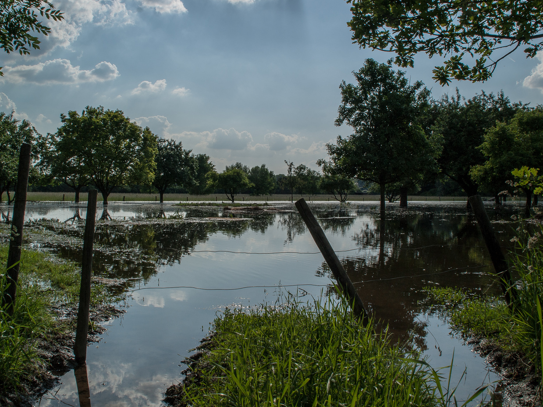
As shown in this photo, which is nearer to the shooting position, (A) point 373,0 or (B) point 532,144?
(A) point 373,0

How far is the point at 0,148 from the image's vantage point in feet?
75.5

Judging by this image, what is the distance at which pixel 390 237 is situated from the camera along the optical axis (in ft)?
53.9

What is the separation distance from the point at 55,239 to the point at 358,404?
1483 centimetres

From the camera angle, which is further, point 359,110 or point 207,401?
point 359,110

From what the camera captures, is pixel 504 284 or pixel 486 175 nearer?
pixel 504 284

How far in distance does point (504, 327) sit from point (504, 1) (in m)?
4.44

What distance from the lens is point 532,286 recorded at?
13.2 ft

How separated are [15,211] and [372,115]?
24248mm

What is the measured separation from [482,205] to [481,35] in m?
2.47

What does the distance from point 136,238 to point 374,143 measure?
17789 mm

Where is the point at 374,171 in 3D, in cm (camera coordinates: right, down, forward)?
(763, -241, 2518)

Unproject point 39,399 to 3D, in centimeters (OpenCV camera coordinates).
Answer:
(-248, 208, 350)

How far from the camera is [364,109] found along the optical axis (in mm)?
25032

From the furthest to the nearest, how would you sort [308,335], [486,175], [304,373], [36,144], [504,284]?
[36,144] > [486,175] > [504,284] > [308,335] > [304,373]

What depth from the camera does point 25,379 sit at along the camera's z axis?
362cm

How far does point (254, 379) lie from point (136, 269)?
7726 millimetres

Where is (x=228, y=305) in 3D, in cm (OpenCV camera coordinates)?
(-88, 203, 670)

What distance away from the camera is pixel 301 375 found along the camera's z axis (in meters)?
2.80

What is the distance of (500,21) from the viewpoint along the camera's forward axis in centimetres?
469

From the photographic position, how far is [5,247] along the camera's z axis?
10.1 m

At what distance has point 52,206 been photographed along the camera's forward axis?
36.4 m

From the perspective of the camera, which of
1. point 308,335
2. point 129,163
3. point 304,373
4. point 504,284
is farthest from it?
point 129,163
